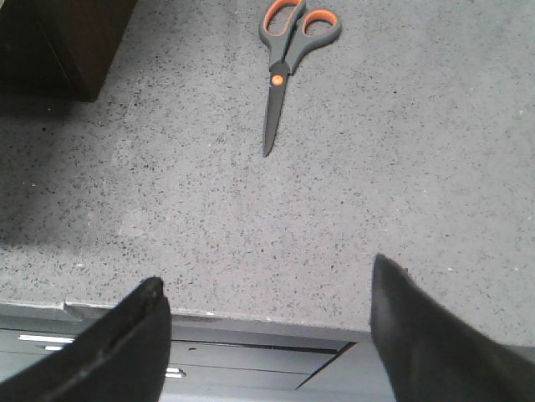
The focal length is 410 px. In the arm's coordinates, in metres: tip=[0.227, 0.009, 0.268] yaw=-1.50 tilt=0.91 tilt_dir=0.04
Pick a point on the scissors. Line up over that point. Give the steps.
Scissors: pixel (292, 43)
Going straight down, the gripper lands at: (268, 381)
Offset right in the picture ≈ 0.029 m
Offset up in the picture ≈ 0.290 m
Picture right, in the arm's axes = (cos(yaw), sin(yaw)) = (cos(-1.50), sin(-1.50)) = (0.071, -0.997)
Picture up, in the arm's axes = (-sin(yaw), cos(yaw)) = (0.997, 0.071)
Move = offset right × picture right + offset up × picture up = 0.029 × (0.071, -0.997) + 0.290 × (0.997, 0.071) = (0.291, -0.008) m
Goal = tip + move = (0.227, 0.009) + (0.291, -0.008) = (0.518, 0.001) m
Length of the move = √(0.291² + (-0.008)²) = 0.291 m
Lined up to begin with (within 0.02 m)? 0.291 ≥ 0.02, so no
